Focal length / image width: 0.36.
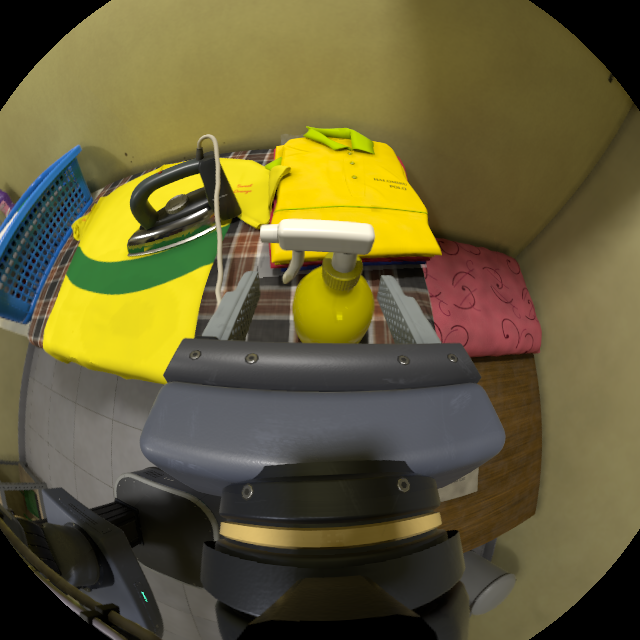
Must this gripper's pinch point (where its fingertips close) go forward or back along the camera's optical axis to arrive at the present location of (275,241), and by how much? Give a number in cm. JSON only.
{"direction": "back", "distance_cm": 2.3}

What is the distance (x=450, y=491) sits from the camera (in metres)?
0.480

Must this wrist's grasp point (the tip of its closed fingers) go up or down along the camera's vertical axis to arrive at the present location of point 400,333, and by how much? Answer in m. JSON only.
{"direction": "down", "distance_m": 0.033}

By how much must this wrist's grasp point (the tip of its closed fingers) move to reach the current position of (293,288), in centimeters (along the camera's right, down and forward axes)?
(-3.7, -1.9, 15.5)

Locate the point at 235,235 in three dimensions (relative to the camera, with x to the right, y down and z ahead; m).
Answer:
(-0.143, -0.143, 0.353)

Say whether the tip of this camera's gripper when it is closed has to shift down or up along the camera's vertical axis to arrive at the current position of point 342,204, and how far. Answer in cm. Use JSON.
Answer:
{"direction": "up", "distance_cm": 14.6}

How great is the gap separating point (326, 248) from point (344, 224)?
0.064ft

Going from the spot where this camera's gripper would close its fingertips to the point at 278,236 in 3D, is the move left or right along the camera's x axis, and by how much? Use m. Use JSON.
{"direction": "left", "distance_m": 0.026}

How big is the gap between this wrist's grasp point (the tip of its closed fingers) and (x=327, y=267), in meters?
0.016

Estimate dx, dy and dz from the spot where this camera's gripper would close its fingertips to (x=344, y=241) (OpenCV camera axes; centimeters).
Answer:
(1.5, -2.3, -2.6)

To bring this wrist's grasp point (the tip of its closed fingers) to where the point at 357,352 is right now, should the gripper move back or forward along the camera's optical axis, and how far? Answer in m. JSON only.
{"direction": "back", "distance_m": 0.086}

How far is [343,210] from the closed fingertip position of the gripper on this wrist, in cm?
20.0

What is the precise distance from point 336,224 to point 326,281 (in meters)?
0.051

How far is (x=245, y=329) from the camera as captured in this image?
0.410 feet

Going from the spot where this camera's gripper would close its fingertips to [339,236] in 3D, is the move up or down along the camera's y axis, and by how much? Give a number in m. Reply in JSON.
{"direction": "up", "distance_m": 0.026}

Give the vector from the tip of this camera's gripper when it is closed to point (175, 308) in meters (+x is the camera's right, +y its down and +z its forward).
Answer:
(-0.211, 0.008, 0.129)

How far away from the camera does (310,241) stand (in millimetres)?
137

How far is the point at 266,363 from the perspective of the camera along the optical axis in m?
0.070

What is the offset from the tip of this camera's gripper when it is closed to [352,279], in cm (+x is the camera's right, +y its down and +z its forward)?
(2.4, -0.4, 0.3)

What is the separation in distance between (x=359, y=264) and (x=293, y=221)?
0.203 ft
